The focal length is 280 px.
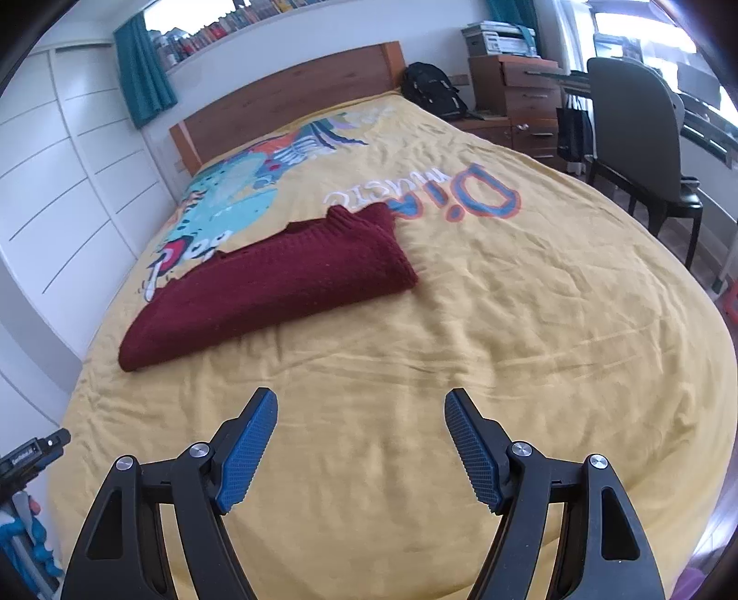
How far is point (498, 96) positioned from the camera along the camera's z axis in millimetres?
1186

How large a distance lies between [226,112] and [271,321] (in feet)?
5.766

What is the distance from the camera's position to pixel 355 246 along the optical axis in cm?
35.5

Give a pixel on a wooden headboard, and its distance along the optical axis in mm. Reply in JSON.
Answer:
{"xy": [286, 106], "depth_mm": 1339}

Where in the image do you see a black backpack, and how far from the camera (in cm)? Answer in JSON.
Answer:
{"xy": [434, 95], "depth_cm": 122.1}

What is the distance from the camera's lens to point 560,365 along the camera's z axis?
0.218 meters

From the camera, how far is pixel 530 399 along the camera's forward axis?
0.210 meters

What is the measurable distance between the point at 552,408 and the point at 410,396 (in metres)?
0.131

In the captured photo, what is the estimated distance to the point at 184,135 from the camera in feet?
4.287

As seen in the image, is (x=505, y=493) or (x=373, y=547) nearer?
(x=505, y=493)

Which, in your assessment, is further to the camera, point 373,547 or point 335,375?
point 335,375

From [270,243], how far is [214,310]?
146 millimetres

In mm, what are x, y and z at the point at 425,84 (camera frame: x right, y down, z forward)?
(356, -1322, 1203)

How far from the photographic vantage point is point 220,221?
733mm

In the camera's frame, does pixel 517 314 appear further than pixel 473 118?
No

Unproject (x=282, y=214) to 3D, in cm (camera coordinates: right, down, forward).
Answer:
(-18.5, -22.9, 60.1)

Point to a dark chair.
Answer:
[637,139]

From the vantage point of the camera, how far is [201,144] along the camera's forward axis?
1.394m

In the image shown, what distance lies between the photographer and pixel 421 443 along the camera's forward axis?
214mm

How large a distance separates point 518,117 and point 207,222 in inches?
67.81
